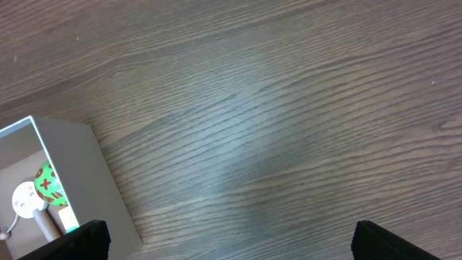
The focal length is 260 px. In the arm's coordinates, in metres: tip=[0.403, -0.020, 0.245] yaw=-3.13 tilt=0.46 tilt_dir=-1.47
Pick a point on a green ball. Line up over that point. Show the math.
Green ball: at (48, 189)
Spot straight below the gripper: (235, 174)
Gap right in the image ≈ -0.218 m
Gap up in the image ≈ -0.014 m
Image right, in the arm's axes = (cos(yaw), sin(yaw)) = (cos(-3.13), sin(-3.13)) = (-1.000, -0.012)
Image up, in the arm's axes = (-sin(yaw), cos(yaw)) = (0.012, -1.000)
Move = gap right × image right + gap up × image up = -0.218 × (-1.000, -0.012) + (-0.014) × (0.012, -1.000) = (0.218, 0.017) m
Goal = tip + move = (0.403, -0.020) + (0.218, 0.017) = (0.621, -0.003) m
Distance to move = √(0.218² + 0.017²) = 0.219 m
Lined up before the move (within 0.02 m)? 0.219 ≥ 0.02, so no
